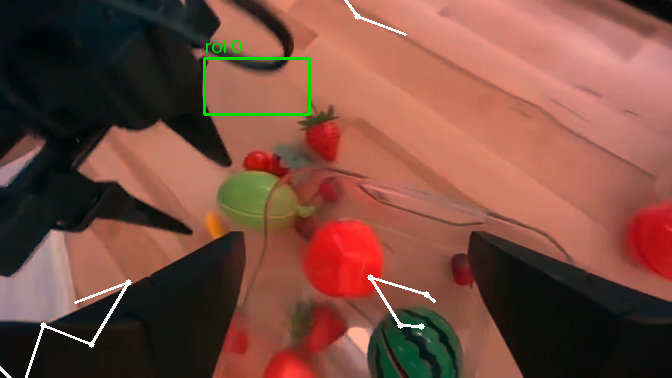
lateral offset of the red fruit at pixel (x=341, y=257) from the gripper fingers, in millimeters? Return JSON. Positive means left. {"left_mm": 6}
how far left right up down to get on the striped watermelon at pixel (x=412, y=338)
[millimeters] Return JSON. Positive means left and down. {"left_mm": -38, "down_mm": 105}
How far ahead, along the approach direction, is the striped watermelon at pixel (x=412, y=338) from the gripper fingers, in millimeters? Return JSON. {"answer_mm": 68}
